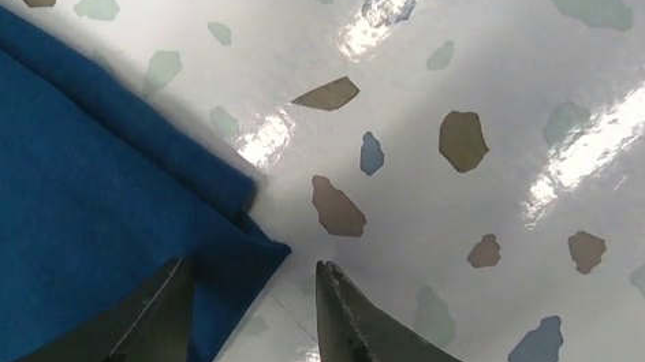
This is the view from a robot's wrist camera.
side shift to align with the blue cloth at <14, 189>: left: 7.3 centimetres
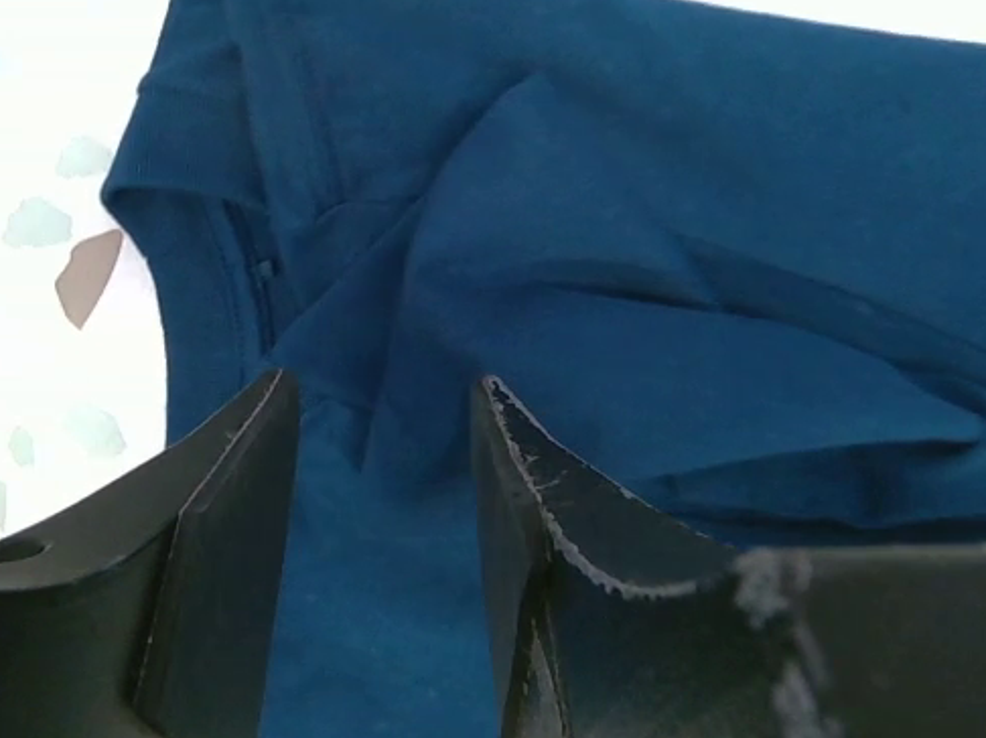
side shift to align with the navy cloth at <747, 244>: right: 8.5 centimetres
